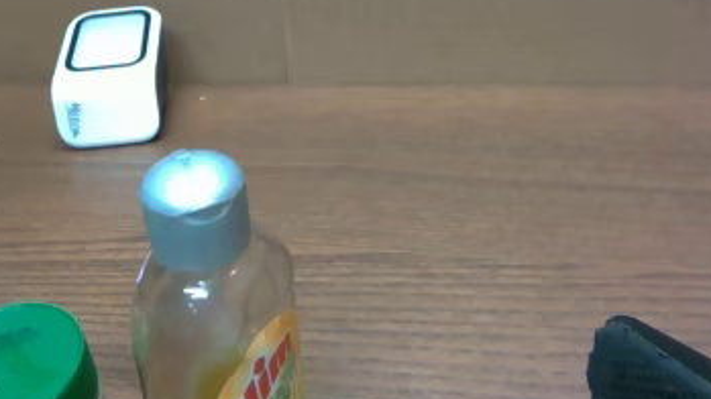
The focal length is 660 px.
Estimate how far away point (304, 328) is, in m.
0.355
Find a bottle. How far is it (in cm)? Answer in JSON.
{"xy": [214, 322], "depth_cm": 19.1}
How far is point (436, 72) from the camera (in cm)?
61.7
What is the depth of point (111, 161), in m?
0.547
